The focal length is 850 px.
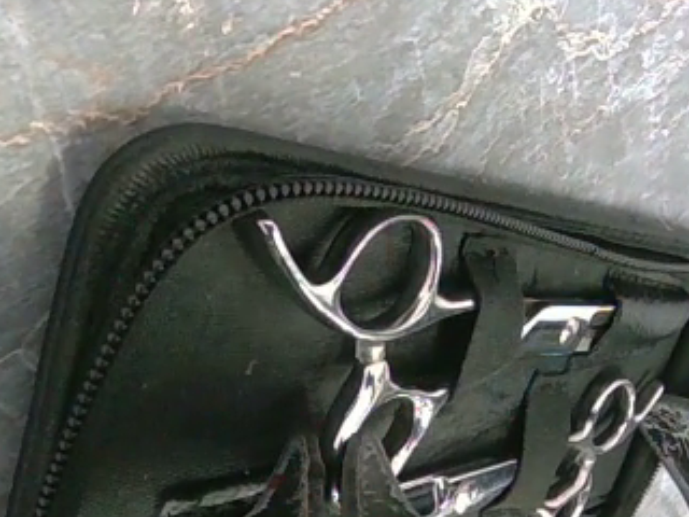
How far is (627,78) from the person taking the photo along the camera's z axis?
0.197m

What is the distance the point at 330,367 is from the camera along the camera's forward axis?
0.149 metres

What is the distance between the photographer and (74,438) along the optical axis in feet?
0.376

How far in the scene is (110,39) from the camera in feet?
0.352

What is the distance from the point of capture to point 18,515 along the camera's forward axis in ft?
0.381

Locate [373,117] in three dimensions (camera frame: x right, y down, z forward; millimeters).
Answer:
(5, -23, 144)

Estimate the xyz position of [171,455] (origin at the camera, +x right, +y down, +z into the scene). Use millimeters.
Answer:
(-27, 31, 129)

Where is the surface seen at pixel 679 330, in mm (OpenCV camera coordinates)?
(98, 21, 246)

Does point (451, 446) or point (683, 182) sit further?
point (683, 182)

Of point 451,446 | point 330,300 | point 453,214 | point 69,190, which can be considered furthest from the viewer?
point 451,446

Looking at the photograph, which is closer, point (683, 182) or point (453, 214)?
point (453, 214)

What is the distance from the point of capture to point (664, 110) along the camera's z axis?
8.49 inches

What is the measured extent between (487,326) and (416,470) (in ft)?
0.118

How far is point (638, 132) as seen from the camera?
210mm

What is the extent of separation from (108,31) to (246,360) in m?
0.053

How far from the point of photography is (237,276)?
4.97 inches

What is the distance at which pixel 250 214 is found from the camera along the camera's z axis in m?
0.120

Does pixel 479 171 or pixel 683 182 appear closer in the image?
pixel 479 171

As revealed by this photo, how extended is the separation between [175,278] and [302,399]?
40 mm

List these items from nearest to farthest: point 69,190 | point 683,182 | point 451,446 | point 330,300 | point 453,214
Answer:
1. point 69,190
2. point 330,300
3. point 453,214
4. point 451,446
5. point 683,182

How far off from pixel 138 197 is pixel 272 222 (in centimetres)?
2.0

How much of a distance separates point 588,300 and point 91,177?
0.429 feet
